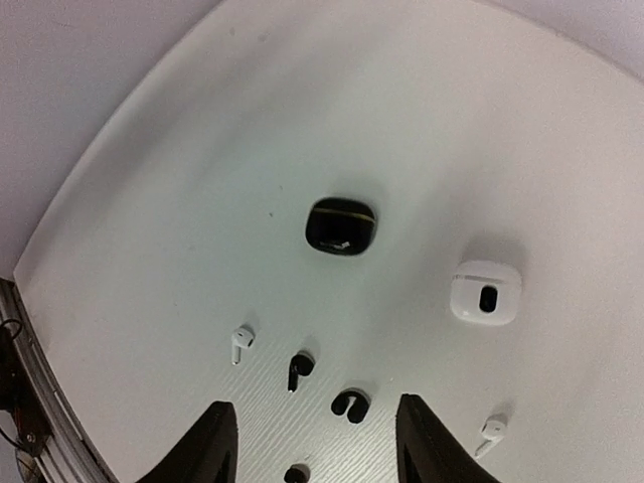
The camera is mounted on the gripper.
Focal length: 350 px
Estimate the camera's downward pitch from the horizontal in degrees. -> 67 deg
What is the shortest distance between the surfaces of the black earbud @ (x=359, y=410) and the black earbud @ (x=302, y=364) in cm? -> 2.9 cm
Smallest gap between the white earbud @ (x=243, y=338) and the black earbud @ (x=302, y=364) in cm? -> 3.7 cm
